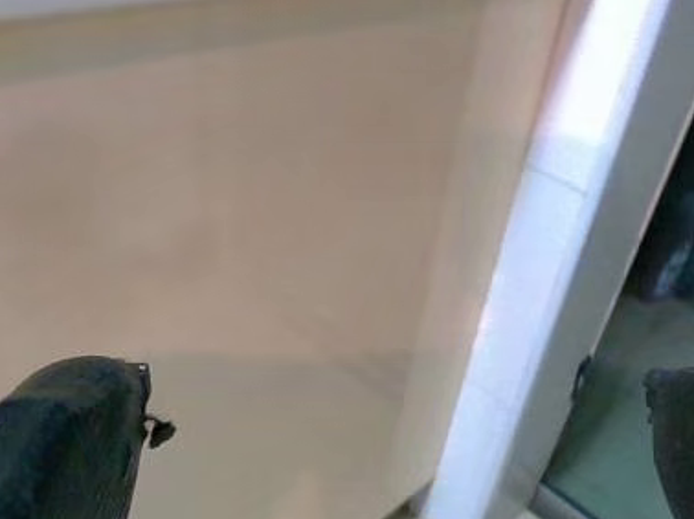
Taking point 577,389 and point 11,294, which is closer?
point 11,294

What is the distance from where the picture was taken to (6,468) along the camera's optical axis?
0.214 ft

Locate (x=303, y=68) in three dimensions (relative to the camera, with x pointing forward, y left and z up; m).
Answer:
(0.436, 0.025, 0.109)

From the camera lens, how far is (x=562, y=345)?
2.592 feet

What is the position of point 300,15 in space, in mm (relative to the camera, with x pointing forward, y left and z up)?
(408, 25, 130)

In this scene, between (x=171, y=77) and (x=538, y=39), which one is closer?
(x=171, y=77)

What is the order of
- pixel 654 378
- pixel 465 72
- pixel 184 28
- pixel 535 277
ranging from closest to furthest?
pixel 654 378 < pixel 184 28 < pixel 465 72 < pixel 535 277

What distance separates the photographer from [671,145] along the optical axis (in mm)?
721

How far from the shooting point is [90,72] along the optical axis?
1.113 feet

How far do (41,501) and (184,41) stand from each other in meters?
0.330

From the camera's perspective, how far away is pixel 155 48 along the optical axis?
357 mm

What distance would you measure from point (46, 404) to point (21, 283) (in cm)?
32.8

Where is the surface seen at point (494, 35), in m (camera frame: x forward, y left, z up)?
(0.573, -0.111, 0.168)

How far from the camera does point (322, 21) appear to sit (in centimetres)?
42.3

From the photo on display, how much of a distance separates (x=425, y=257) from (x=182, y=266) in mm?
285

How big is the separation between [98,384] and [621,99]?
0.624m

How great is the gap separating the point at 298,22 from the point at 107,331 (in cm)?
20.4

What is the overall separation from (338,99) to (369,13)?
0.055m

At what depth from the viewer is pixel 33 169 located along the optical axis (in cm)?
34.6

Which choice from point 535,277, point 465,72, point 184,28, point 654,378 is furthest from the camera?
point 535,277

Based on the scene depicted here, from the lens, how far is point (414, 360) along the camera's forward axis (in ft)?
2.495

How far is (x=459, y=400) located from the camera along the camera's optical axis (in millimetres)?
841

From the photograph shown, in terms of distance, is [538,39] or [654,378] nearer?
[654,378]
